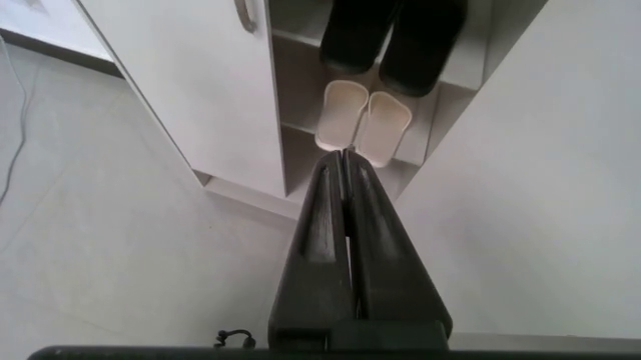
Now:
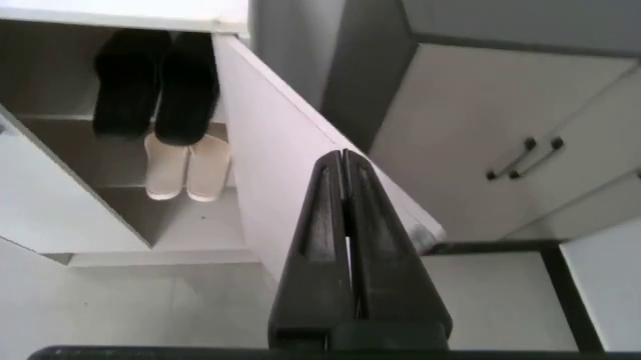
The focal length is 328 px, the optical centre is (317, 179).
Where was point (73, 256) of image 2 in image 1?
[212, 179]
